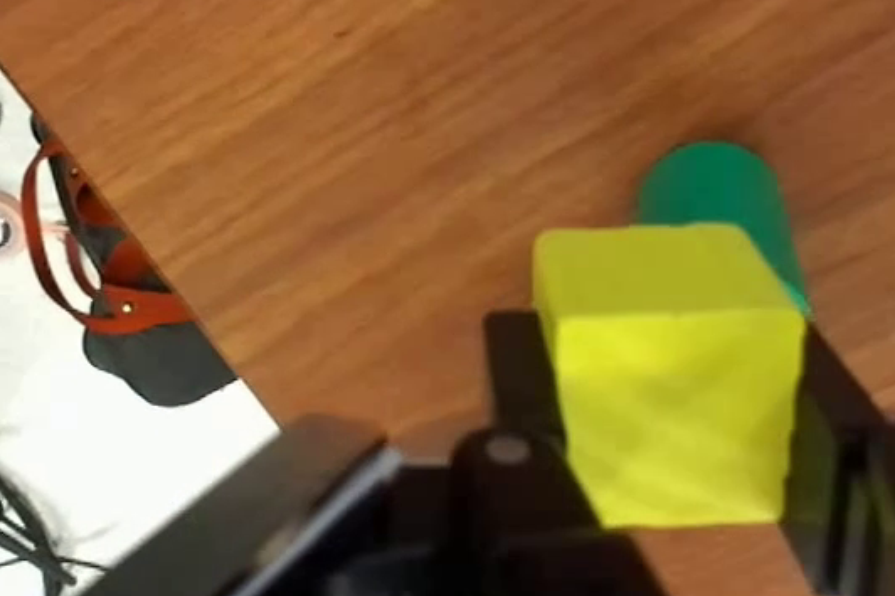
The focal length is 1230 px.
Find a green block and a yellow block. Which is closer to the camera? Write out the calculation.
Green block: at (719, 184), depth ≈ 23.7 cm
Yellow block: at (672, 389), depth ≈ 14.7 cm
Compare the depths: 14.7 < 23.7
Closer: yellow block
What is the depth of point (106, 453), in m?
1.259
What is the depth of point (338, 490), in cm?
11.6
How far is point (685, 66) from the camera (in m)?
0.247
